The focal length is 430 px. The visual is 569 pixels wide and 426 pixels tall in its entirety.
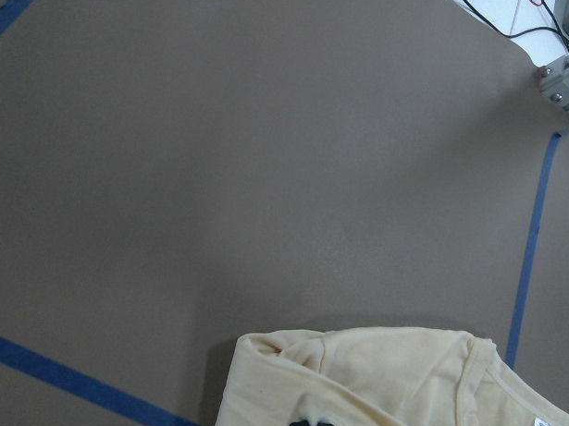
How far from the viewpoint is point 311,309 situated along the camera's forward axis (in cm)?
26.8

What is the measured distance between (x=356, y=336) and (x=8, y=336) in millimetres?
191

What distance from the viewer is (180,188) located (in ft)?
0.84

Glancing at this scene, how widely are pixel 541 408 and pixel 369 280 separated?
172 mm

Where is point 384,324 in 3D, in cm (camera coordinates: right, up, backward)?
(6.7, -7.5, -28.7)

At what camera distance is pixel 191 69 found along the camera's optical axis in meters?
0.28

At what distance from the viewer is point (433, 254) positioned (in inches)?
12.45

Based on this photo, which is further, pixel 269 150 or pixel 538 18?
pixel 538 18

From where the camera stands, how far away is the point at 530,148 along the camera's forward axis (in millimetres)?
388

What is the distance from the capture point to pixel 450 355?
0.30 m

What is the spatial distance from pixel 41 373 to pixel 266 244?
0.14 meters

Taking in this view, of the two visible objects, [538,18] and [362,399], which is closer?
[362,399]

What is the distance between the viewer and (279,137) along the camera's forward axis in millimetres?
290

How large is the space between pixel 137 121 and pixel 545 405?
35.4 centimetres

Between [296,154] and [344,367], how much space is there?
0.14 metres

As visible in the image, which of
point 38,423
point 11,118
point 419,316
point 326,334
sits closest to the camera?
point 38,423

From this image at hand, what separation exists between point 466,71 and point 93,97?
1.002 ft

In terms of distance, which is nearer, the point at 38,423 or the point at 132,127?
the point at 38,423

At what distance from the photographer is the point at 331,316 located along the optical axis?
273mm

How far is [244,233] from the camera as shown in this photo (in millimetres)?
264

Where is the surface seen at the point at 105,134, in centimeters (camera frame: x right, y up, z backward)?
(-10.2, 4.5, -24.6)

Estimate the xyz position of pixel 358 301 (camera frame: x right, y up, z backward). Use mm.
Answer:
(49, -58, -283)

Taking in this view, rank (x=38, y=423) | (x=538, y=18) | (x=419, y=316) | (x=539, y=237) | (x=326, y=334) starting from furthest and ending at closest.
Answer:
1. (x=538, y=18)
2. (x=539, y=237)
3. (x=419, y=316)
4. (x=326, y=334)
5. (x=38, y=423)
